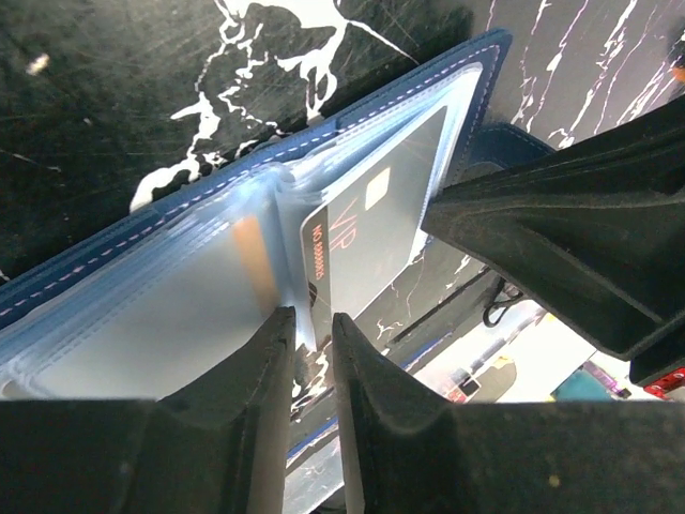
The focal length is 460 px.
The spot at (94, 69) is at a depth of 0.07 m.
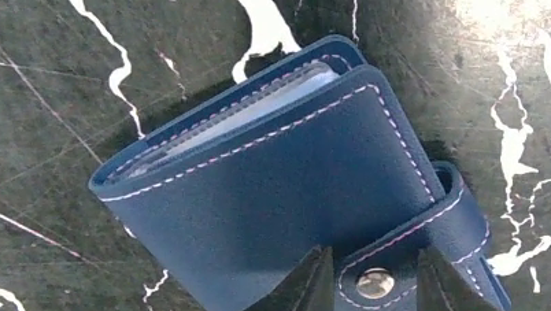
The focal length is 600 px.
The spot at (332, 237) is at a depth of 0.15 m.
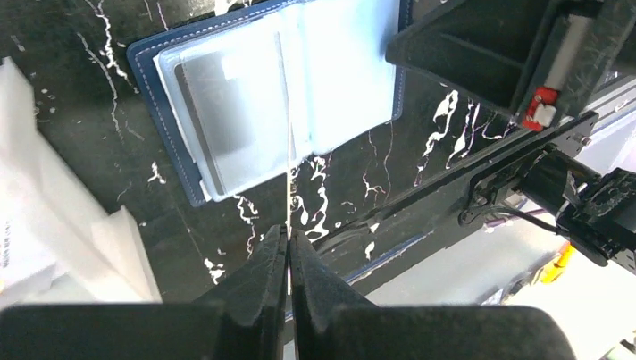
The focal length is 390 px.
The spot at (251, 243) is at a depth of 0.29 m.
